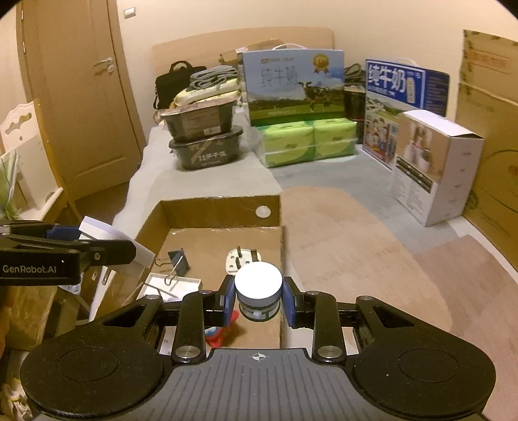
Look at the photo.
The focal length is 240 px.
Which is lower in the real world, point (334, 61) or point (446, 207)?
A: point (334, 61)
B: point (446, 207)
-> B
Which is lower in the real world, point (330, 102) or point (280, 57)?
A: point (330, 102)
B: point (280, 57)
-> A
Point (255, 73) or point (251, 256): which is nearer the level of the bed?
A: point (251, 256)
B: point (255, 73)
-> A
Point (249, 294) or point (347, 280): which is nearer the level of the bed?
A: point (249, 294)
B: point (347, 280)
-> B
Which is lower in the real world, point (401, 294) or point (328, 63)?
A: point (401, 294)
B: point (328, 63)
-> A
